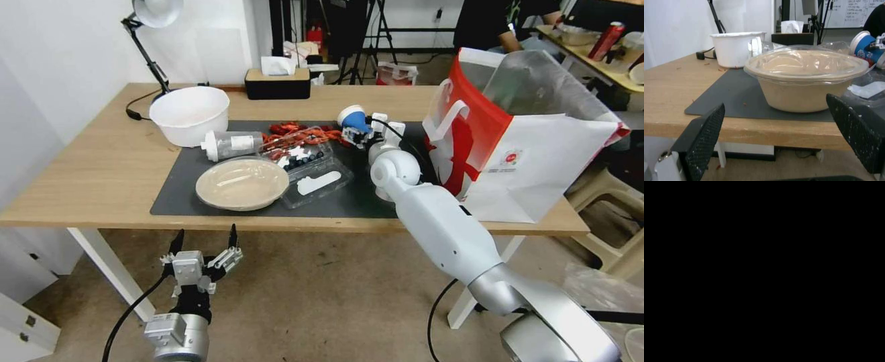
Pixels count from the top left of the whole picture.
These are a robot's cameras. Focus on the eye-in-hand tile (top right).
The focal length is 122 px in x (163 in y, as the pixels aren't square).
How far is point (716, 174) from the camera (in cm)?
102.4
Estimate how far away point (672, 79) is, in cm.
39.5
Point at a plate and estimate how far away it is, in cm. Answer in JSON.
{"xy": [804, 82], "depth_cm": 15.9}
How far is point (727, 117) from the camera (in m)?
0.22
